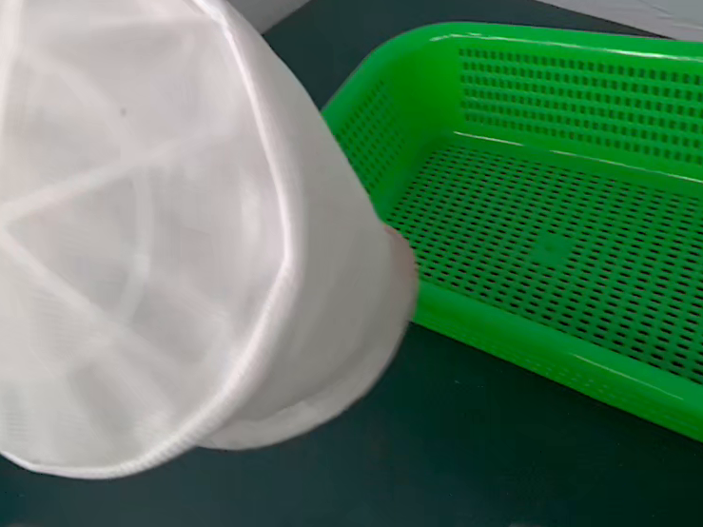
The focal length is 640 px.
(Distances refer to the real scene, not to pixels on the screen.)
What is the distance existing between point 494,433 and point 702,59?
286 millimetres

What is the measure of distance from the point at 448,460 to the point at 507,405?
0.055m

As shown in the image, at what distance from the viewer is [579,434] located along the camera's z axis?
0.446 m

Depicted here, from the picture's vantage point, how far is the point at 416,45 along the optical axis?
1.913 ft

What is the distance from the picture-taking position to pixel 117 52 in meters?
0.142

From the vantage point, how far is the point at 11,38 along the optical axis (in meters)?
0.145

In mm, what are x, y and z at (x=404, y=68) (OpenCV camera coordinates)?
(46, -168, 588)

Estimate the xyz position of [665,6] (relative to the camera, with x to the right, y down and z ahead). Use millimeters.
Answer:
(307, -242, 668)

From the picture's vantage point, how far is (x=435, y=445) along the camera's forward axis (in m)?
0.457

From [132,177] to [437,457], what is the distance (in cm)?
35.3

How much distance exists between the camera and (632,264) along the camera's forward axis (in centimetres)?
50.8

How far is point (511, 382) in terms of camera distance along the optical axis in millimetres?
476

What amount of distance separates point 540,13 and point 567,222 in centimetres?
31.5

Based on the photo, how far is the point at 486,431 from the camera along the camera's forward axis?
0.458 metres

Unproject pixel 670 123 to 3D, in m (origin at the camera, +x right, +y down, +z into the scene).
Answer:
(0.238, -0.102, 0.521)

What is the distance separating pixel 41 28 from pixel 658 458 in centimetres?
41.5

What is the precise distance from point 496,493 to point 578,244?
7.79 inches

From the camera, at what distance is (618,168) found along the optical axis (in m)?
0.569
